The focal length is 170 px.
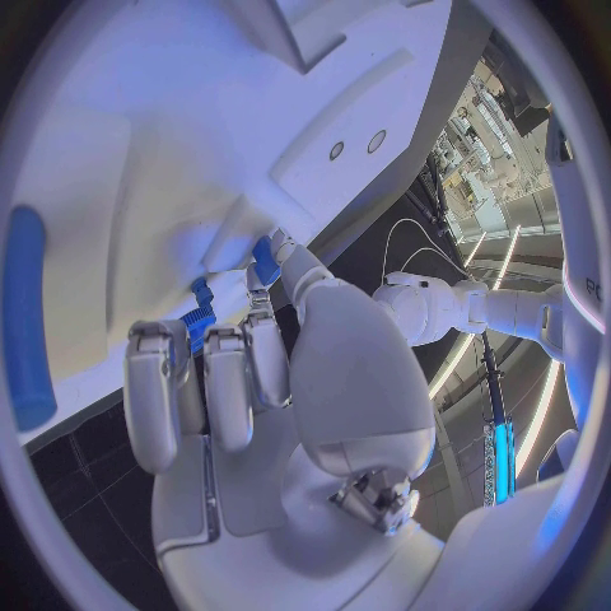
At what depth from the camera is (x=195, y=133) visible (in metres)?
0.043

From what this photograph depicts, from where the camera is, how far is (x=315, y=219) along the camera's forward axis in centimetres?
18.5

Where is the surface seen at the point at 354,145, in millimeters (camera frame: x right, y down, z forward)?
(41, -95, 104)

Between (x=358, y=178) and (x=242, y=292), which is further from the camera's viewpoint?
(x=242, y=292)

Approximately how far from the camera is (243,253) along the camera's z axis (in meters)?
0.130

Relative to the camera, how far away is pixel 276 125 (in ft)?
0.211

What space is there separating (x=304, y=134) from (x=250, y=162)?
0.034m

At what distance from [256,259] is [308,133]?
8.2 cm

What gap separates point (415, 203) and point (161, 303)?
774 millimetres

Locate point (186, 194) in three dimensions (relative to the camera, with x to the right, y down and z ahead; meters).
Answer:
(-0.051, -0.040, 0.061)

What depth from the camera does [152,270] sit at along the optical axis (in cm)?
7.4

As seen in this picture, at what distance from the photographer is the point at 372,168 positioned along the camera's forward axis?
6.24 inches

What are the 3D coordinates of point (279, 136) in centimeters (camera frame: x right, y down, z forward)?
(-1.1, -6.9, 7.1)

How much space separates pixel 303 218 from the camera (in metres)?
0.161

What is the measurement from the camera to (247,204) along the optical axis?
94 millimetres

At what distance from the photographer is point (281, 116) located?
6.2 centimetres

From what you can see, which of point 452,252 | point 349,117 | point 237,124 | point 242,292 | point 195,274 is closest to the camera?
point 237,124

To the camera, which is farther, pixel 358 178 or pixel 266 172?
pixel 358 178

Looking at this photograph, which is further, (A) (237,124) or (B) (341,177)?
(B) (341,177)

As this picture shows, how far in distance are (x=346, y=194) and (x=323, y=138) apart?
103 mm

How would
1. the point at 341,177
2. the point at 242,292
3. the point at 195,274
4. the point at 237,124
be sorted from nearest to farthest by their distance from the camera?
the point at 237,124
the point at 195,274
the point at 341,177
the point at 242,292

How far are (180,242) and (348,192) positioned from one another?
170 mm

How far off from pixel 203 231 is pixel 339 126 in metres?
0.095
